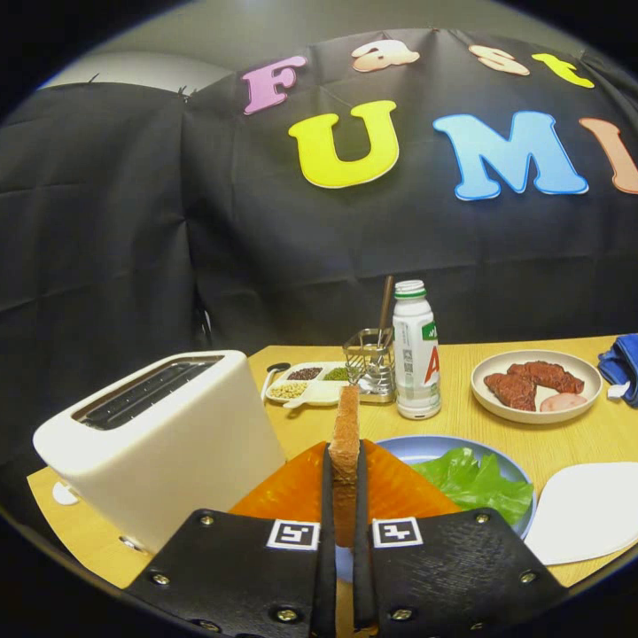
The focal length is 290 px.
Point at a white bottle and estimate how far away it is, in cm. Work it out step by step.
Position in the image: (416, 350)
Endpoints: (394, 350), (437, 348)
Size in pixels = sqrt((437 - 394)**2 + (350 - 348)**2) = 43 px
Actual size ~ 5.6 cm
Depth = focal length * actual size / size in pixels = 290 * 5.6 / 43 = 37.8 cm
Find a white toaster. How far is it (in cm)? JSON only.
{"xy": [166, 439], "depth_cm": 13.8}
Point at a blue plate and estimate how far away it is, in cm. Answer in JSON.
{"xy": [440, 443], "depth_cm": 28.0}
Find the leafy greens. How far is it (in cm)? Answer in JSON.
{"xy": [476, 483], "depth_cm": 21.0}
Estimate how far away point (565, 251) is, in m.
0.532
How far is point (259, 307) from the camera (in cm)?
86.9
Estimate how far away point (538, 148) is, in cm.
46.2
